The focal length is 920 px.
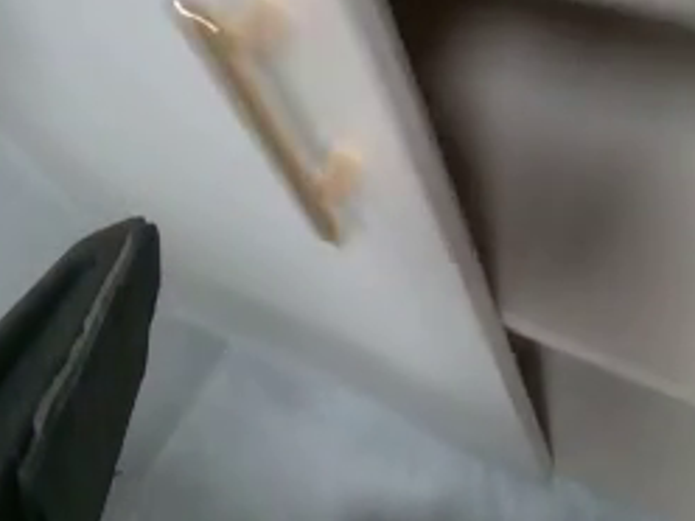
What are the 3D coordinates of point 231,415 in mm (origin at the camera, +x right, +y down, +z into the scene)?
(-127, 174, 1039)

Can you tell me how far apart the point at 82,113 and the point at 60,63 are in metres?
0.055

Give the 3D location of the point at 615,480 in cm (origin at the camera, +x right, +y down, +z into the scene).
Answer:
(22.4, 18.4, 74.4)

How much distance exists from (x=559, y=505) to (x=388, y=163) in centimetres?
56.2

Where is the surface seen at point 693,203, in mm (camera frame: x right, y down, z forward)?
(208, -35, 531)

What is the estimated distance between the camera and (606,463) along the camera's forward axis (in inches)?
29.18

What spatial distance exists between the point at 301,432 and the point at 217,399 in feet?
0.380

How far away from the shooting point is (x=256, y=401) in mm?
1032

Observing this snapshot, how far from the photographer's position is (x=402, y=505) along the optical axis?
919 millimetres

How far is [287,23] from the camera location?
34.8cm

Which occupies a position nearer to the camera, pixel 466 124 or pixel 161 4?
pixel 161 4

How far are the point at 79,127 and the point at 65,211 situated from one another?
228mm

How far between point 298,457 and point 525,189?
0.512 m

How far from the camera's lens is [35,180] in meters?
0.785

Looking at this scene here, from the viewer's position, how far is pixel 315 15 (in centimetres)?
33.2

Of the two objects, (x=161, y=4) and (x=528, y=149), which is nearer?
(x=161, y=4)

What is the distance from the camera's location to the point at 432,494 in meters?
0.910

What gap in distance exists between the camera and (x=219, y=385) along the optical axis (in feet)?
3.477

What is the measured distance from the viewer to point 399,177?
408 mm

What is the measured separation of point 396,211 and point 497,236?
14.9 cm
